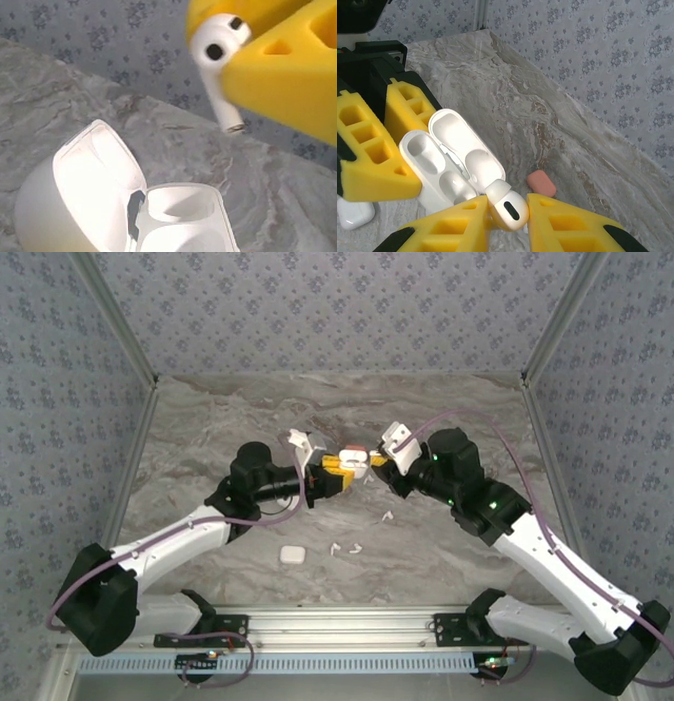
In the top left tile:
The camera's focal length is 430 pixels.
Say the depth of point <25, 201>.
approximately 70 mm

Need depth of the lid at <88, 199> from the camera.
approximately 71 mm

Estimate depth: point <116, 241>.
approximately 71 mm

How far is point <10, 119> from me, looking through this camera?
approximately 554 mm

